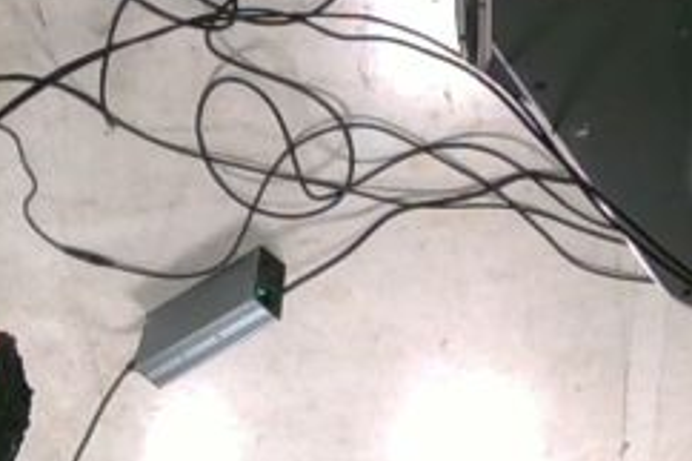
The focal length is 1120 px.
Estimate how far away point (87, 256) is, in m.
1.446
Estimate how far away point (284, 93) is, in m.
1.300
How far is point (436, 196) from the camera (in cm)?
138.6
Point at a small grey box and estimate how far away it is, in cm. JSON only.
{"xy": [238, 302], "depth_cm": 136.6}
